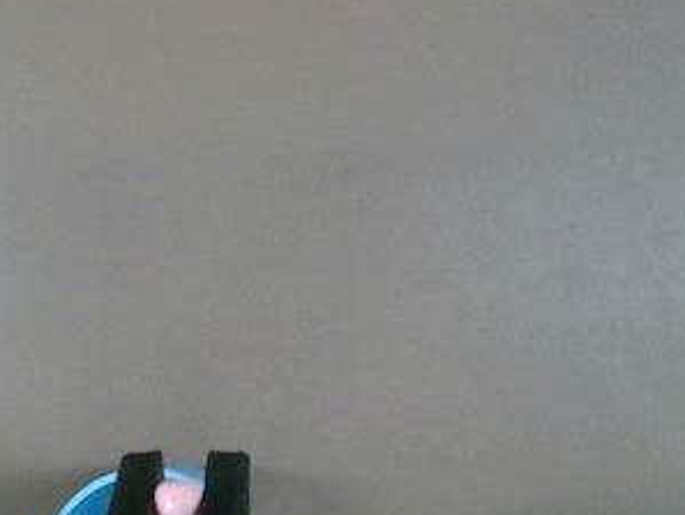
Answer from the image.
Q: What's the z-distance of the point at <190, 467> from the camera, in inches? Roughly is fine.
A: 17 in.
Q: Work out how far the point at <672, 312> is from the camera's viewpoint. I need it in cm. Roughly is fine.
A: 45 cm.
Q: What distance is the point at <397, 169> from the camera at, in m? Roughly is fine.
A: 0.45 m.
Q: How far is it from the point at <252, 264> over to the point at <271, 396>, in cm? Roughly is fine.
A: 6 cm.
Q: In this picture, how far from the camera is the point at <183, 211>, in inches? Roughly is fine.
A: 17 in.
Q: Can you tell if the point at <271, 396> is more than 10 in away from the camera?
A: Yep.
